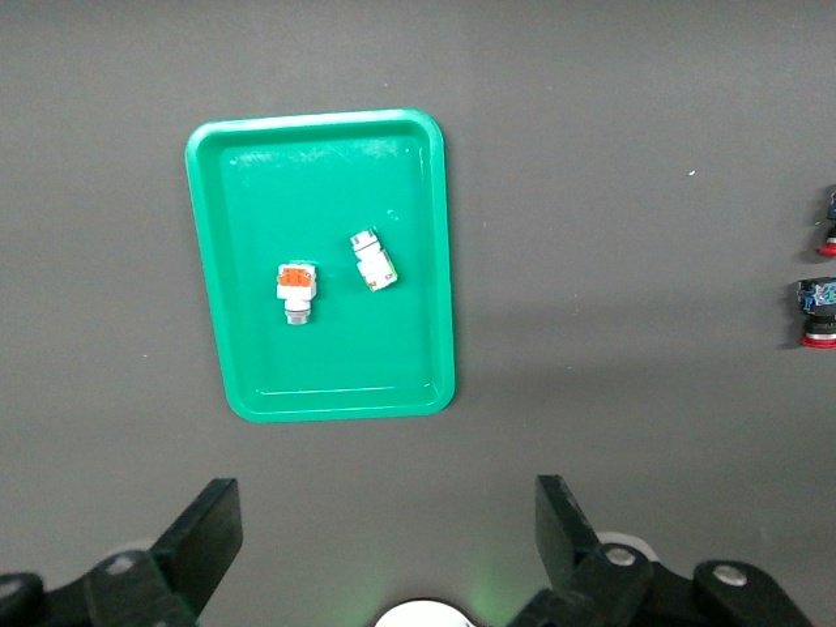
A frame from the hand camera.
Does the green tray near x=285, y=188 stretch wider than 40 centimeters? (Y/N)

N

